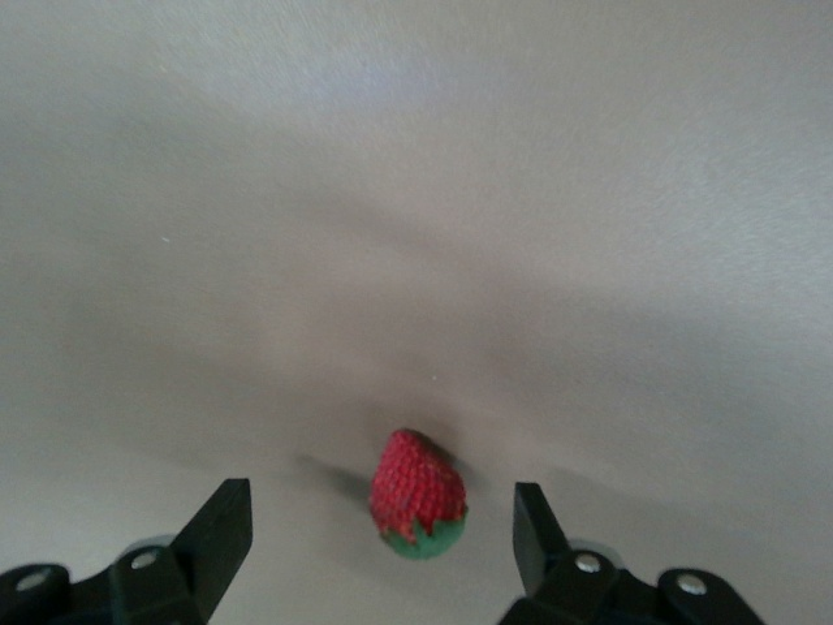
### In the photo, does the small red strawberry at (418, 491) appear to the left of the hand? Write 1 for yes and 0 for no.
0

